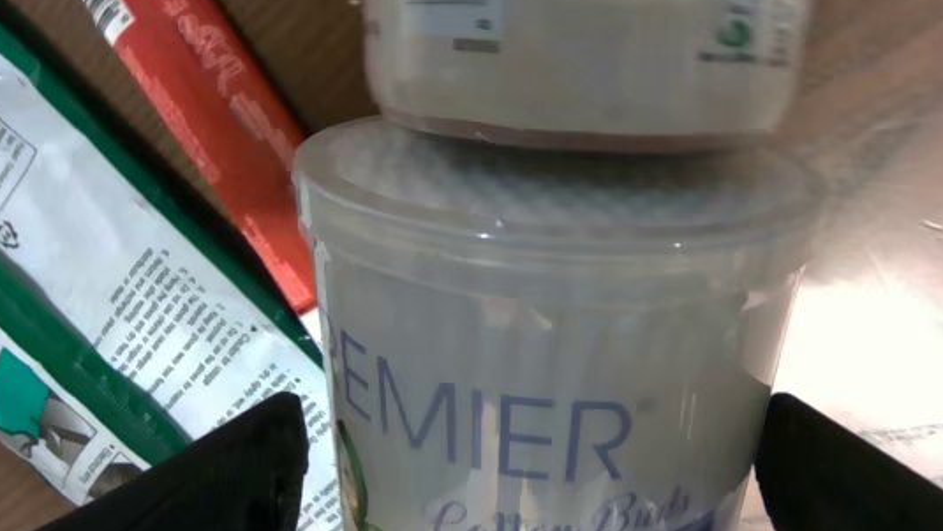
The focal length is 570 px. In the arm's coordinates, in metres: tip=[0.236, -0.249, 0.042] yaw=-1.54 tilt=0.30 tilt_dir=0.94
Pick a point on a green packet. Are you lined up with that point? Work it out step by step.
Green packet: pixel (189, 327)
Where the gripper would land: (569, 311)
Error right in the picture ≈ -0.109 m
Error up in the picture ≈ -0.016 m
Picture right, in the arm's axes = (cos(yaw), sin(yaw)) = (cos(-1.54), sin(-1.54)) = (0.031, -1.000)
Picture up, in the arm's axes = (-sin(yaw), cos(yaw)) = (1.000, 0.031)
Move = error right × picture right + error up × picture up = -0.109 × (0.031, -1.000) + (-0.016) × (1.000, 0.031) = (-0.019, 0.109) m
Goal = tip + move = (0.236, -0.249) + (-0.019, 0.109) = (0.217, -0.140) m
Length of the move = √((-0.019)² + 0.109²) = 0.111 m
Lined up (within 0.02 m)? 0.111 ≥ 0.02, so no
